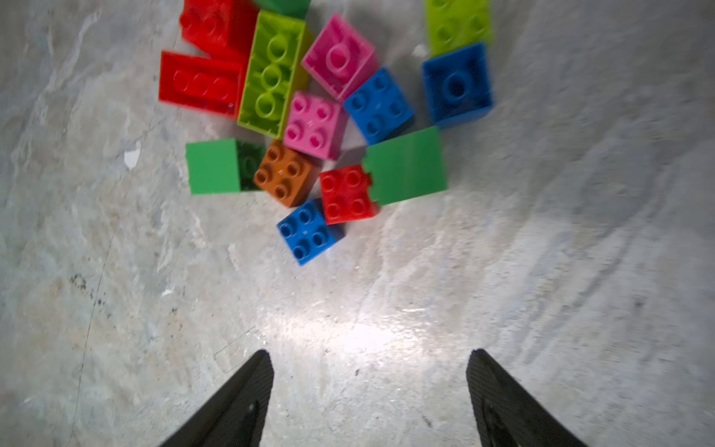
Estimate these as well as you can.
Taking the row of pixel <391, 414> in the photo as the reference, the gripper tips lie above it.
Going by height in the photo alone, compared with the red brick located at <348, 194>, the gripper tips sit lower.
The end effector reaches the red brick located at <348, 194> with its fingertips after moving 1.1 cm left, 3.0 cm up and 8.9 cm forward.
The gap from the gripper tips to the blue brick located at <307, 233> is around 9.4 cm.
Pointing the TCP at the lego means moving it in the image up.
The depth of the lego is 16.1 cm.
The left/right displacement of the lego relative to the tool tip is 3.4 cm left.
